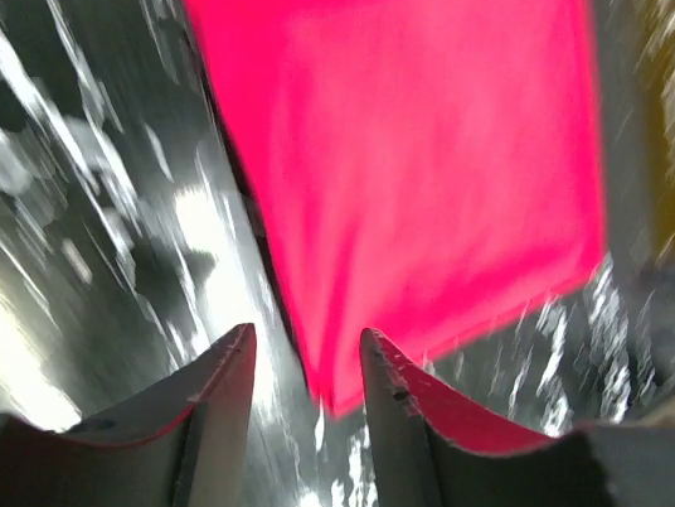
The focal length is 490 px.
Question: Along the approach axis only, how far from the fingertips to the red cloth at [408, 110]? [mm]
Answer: Approximately 159 mm.

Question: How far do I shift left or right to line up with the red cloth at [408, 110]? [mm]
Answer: 52 mm right.

